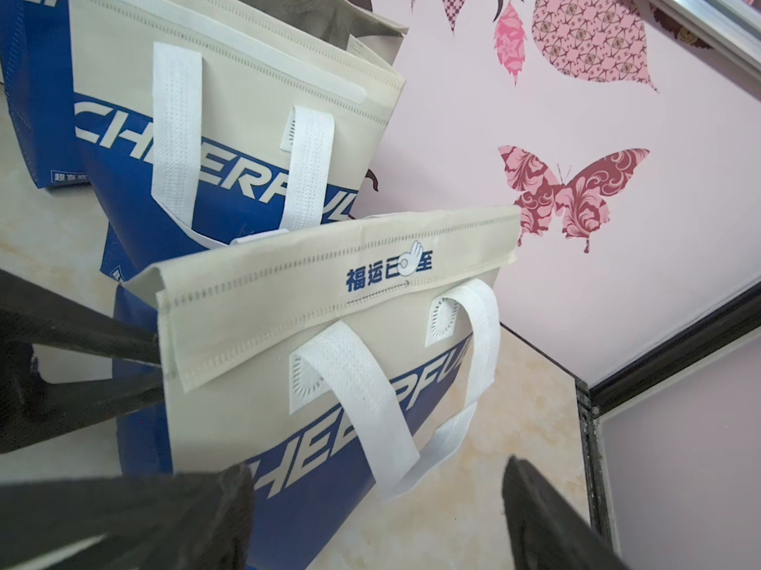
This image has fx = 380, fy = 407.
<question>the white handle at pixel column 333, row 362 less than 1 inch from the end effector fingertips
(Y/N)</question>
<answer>N</answer>
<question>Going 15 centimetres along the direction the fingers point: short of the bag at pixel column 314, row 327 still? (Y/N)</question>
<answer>N</answer>
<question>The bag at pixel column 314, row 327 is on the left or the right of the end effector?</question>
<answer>I'd say left.</answer>
